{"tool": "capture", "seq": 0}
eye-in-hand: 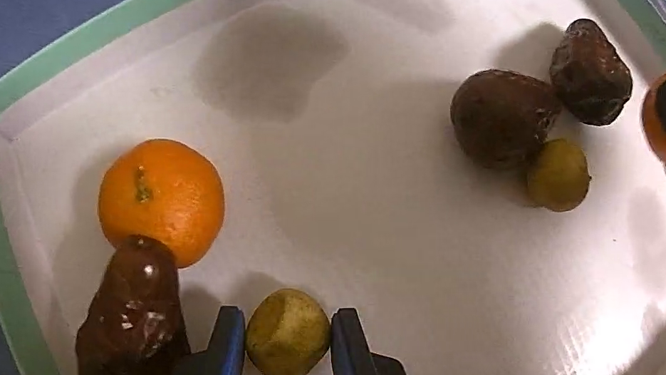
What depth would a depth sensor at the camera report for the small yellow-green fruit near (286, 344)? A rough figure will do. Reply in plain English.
In camera coordinates, the small yellow-green fruit near (286, 344) has a depth of 113mm.

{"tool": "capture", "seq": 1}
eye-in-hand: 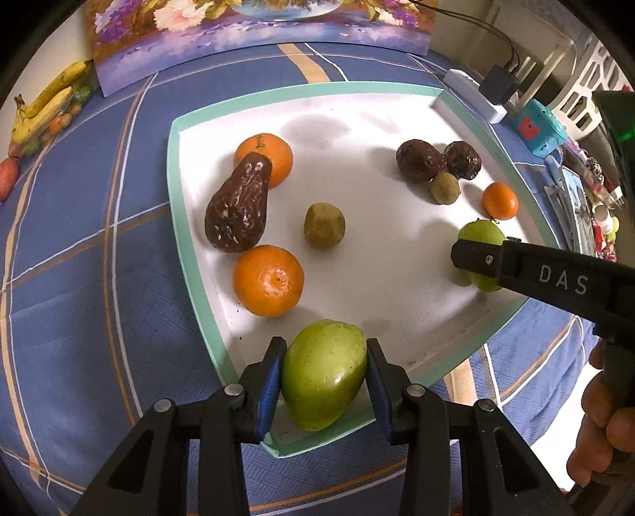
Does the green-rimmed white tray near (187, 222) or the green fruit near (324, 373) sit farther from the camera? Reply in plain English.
Measured from the camera, the farther of the green-rimmed white tray near (187, 222) and the green fruit near (324, 373) is the green-rimmed white tray.

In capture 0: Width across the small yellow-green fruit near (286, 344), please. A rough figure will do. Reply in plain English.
A gripper closing on the small yellow-green fruit near (286, 344) needs an opening of about 23mm.

